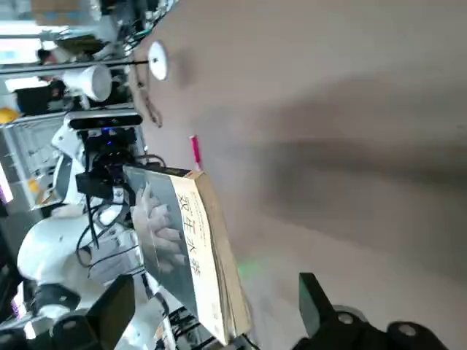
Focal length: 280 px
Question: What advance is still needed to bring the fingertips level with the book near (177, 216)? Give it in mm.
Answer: 148

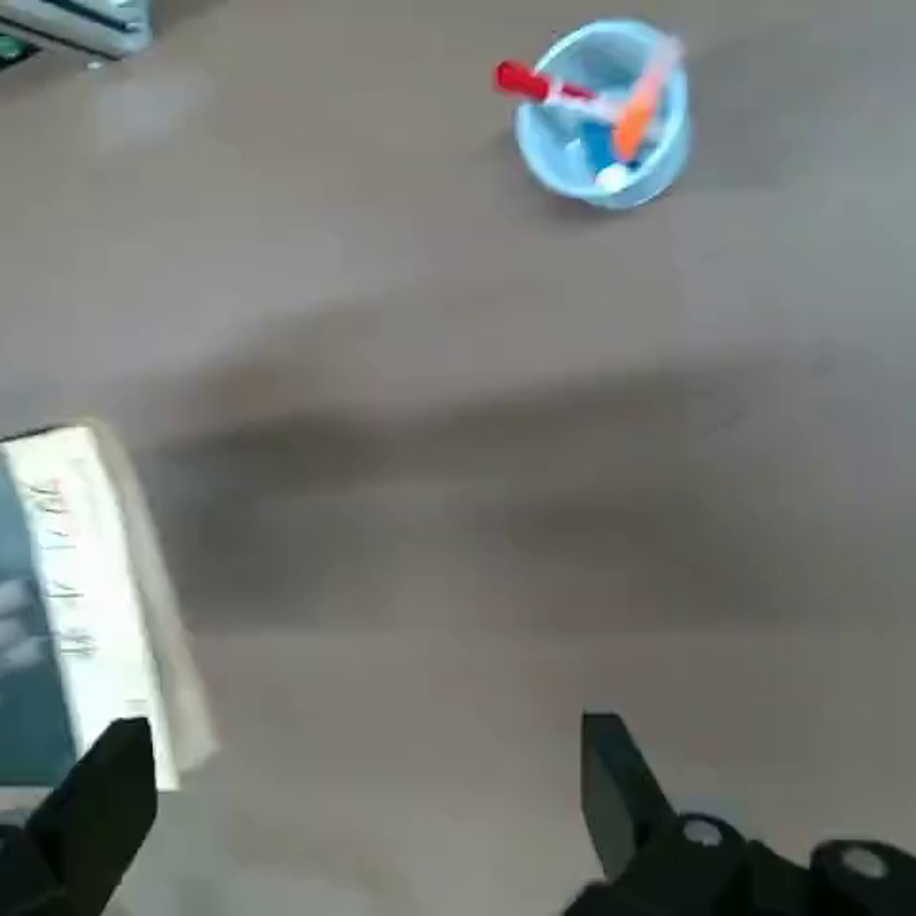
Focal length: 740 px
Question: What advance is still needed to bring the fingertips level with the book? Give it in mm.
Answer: 198

